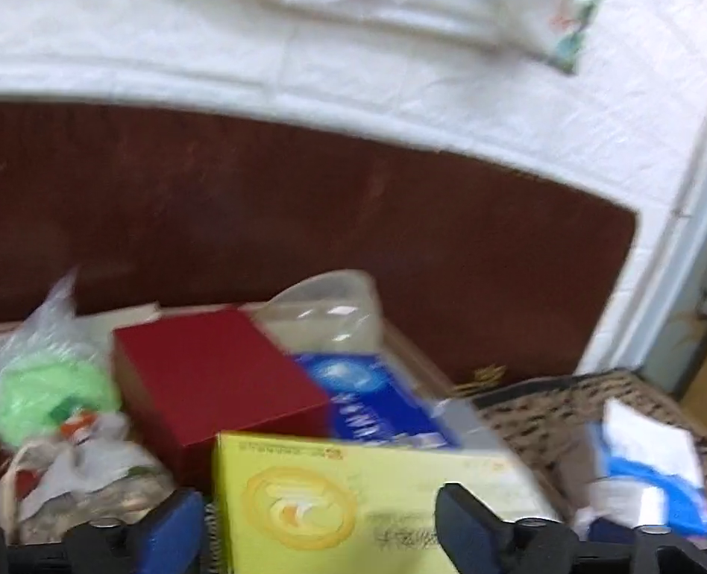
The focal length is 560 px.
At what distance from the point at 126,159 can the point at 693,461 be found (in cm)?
53.1

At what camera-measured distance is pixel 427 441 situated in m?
0.240

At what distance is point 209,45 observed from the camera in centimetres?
30.1

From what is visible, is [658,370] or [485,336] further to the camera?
[658,370]

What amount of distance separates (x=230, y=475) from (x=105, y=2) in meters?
0.253

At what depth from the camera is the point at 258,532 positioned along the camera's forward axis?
0.477ft

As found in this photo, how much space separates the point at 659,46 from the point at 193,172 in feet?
1.891

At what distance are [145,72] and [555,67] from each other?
306mm

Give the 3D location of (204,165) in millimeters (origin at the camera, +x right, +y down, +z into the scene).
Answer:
(-85, -72, 311)

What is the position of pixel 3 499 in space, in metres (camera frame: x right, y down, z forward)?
(-0.130, 0.075, 0.166)

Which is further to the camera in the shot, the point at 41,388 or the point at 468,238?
the point at 468,238

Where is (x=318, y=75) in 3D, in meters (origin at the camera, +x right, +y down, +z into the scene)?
(-0.021, -0.141, 0.352)

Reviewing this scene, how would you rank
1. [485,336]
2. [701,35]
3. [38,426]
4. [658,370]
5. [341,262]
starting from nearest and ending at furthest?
[38,426] < [341,262] < [485,336] < [701,35] < [658,370]

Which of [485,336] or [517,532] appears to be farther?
[485,336]

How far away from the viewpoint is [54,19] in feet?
0.792

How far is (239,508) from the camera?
0.152 metres

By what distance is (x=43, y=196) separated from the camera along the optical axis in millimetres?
264

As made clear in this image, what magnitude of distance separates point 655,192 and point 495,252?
1.287 ft

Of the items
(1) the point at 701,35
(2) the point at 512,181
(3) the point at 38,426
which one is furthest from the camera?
(1) the point at 701,35

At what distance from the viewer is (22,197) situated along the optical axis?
0.257m

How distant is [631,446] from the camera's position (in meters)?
0.423

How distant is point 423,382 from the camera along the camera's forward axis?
0.355m

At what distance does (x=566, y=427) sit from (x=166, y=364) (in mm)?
466
